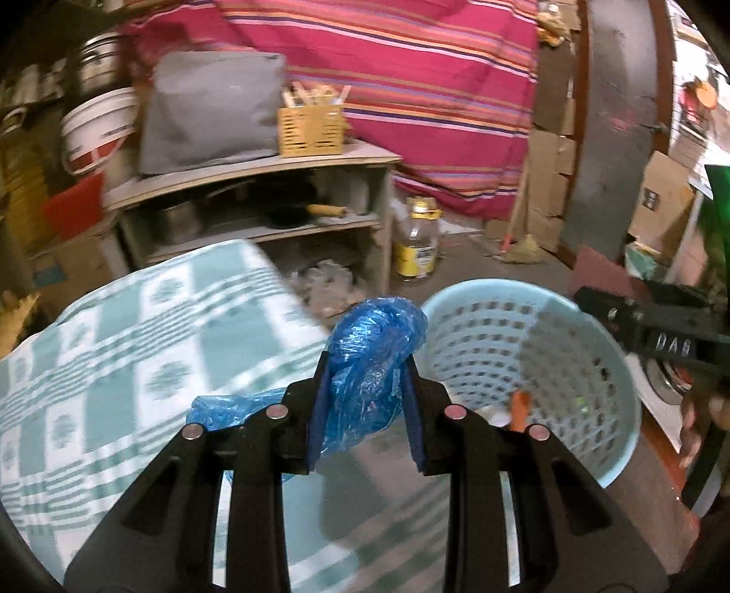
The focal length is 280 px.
the light blue perforated basket located at (525, 347) camera distance: 12.6 inches.
the green checked tablecloth located at (137, 365) camera distance: 8.2 inches.
the crumpled blue plastic bag located at (372, 365) camera distance: 4.1 inches.
pixel (321, 295) camera distance: 36.8 inches.
pixel (577, 153) camera distance: 41.1 inches.
pixel (211, 76) camera distance: 18.5 inches.
pixel (332, 116)/pixel (582, 173) farther from lens: Pixel (582, 173).
